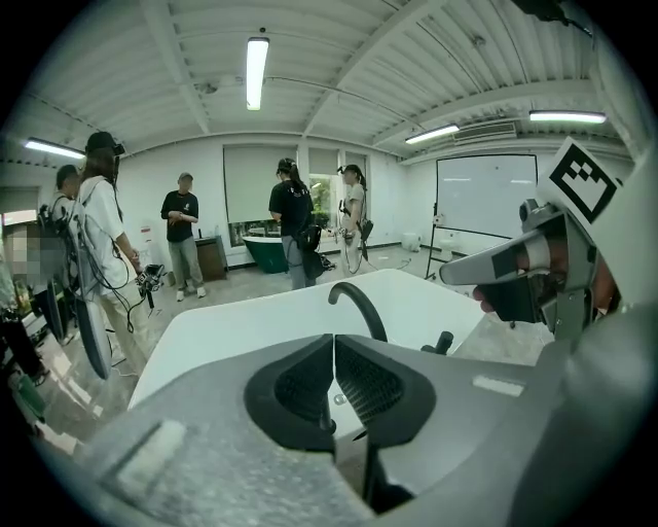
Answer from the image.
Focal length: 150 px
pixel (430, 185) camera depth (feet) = 11
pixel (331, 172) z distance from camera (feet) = 11
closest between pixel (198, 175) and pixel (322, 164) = pixel (198, 175)
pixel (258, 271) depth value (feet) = 9
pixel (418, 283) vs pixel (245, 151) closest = pixel (418, 283)
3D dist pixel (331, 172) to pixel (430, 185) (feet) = 9
